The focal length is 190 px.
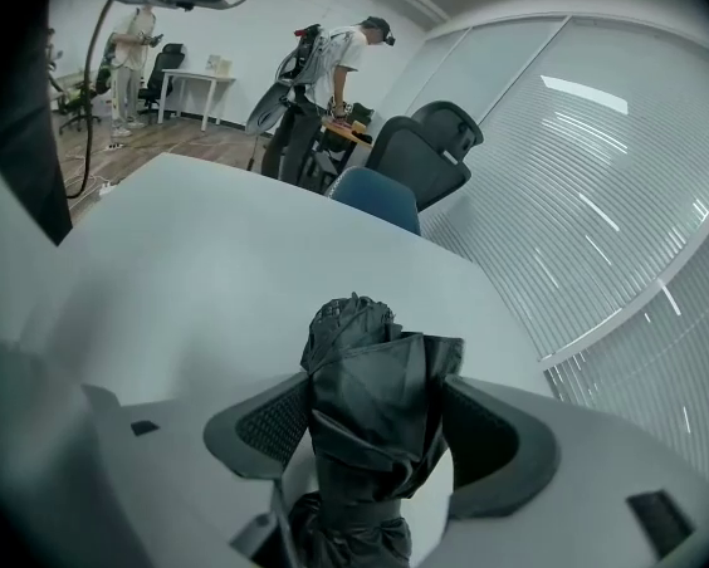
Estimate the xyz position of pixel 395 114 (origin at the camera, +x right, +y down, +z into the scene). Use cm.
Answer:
(40.0, -183.9, 164.2)

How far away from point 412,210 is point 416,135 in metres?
0.281

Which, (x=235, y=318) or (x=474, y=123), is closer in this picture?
(x=235, y=318)

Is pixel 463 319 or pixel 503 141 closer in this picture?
pixel 463 319

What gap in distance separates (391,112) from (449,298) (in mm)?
2439

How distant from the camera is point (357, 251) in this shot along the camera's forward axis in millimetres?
320

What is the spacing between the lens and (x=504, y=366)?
30.9 cm

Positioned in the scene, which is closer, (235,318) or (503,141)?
(235,318)

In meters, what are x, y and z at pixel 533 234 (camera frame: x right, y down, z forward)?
(0.635, -0.183, 0.503)

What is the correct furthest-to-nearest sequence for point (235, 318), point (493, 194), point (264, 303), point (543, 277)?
point (493, 194)
point (543, 277)
point (264, 303)
point (235, 318)

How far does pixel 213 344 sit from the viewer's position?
0.456ft

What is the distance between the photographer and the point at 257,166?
5.822ft

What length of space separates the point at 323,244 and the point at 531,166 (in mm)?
875

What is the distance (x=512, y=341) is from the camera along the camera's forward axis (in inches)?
15.76

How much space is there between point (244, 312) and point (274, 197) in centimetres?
22.7

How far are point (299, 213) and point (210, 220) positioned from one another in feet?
0.466

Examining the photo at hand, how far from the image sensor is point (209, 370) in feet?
0.413

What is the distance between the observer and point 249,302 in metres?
0.179

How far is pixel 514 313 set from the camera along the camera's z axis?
540mm

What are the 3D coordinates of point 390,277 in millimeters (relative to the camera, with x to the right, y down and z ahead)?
(60, -12, 318)

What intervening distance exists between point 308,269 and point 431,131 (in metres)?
0.676

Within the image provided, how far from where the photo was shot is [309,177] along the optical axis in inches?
88.42

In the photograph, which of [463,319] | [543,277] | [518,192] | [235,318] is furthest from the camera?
[518,192]
